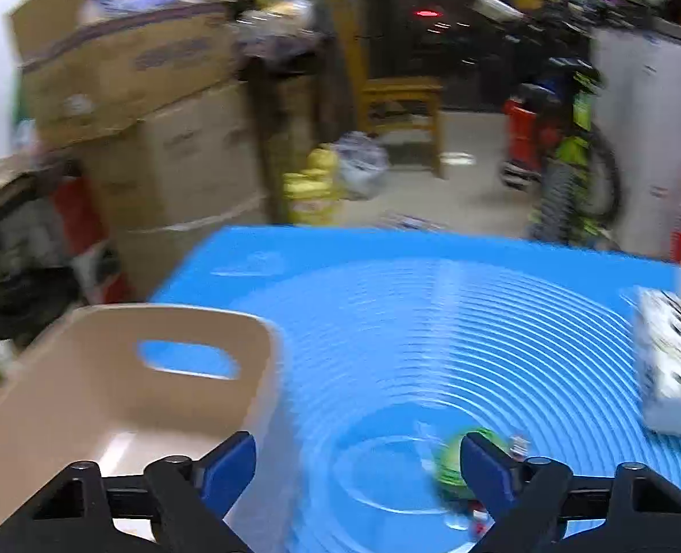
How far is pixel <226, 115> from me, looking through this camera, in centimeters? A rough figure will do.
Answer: 101 cm
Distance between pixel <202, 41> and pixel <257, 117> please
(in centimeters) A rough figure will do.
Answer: 31 cm
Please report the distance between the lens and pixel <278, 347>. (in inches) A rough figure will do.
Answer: 8 in
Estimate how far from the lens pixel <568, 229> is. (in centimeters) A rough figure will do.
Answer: 54 cm
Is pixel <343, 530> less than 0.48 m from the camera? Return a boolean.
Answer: True
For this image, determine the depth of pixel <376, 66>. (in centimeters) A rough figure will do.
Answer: 251 cm
